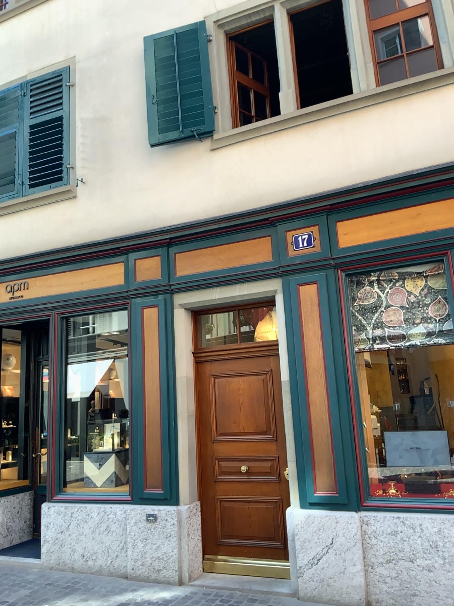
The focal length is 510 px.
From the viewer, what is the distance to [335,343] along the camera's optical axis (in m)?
4.54

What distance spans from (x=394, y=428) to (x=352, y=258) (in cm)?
161

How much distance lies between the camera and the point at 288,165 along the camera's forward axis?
4.98 metres

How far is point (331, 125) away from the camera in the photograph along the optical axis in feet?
16.0

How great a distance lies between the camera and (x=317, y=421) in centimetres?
449

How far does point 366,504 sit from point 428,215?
2493mm

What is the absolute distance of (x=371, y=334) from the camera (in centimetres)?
457

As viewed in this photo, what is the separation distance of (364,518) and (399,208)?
8.69 feet

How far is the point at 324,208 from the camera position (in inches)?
186

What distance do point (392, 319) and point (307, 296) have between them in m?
0.78

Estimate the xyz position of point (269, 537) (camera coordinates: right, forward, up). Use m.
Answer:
(0.40, 4.82, -2.25)

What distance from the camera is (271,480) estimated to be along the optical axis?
489 cm

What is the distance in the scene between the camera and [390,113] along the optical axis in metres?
4.64

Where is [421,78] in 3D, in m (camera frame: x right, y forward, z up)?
(1.74, 4.55, 2.01)

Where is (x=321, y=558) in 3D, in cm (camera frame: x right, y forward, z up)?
(78, 423, -215)

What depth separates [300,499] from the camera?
14.5 ft
